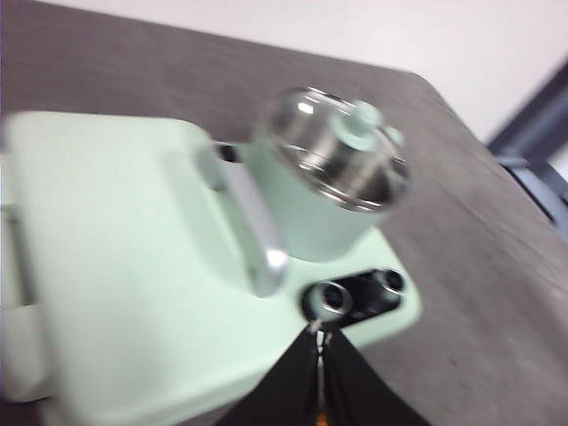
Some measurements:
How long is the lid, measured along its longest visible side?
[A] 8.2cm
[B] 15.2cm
B
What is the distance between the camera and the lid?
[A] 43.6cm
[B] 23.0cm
A
